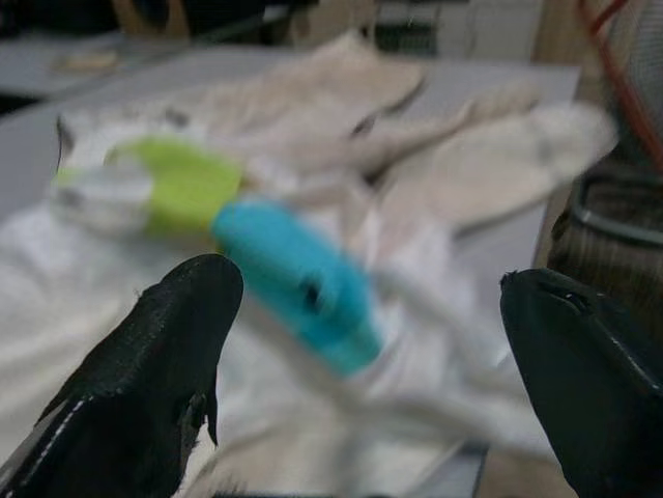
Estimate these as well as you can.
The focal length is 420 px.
Depth estimate for point (373, 362), please.
17.0 cm

what depth is point (92, 130) at
45.1 cm

Estimate how far point (373, 362) lies from point (92, 130) in the physical scene.
43.2 cm

At what distance from the camera does point (559, 396) appear?
7.7 cm

